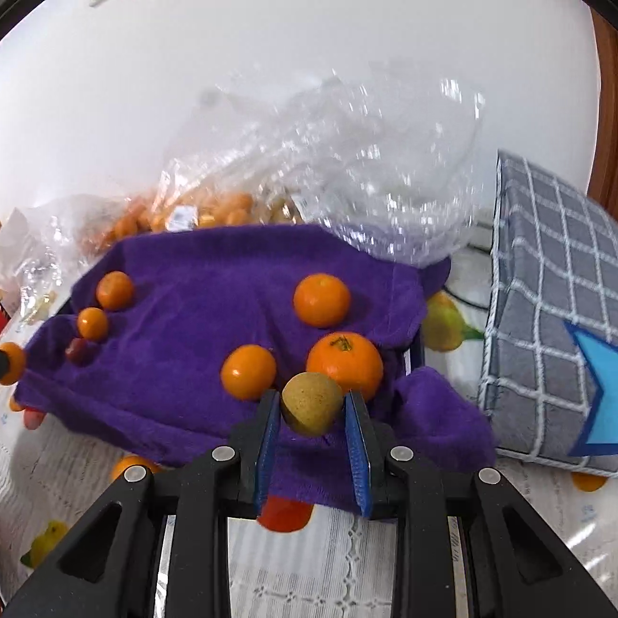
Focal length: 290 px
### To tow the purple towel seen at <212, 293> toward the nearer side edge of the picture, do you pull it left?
yes

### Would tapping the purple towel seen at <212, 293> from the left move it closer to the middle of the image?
yes

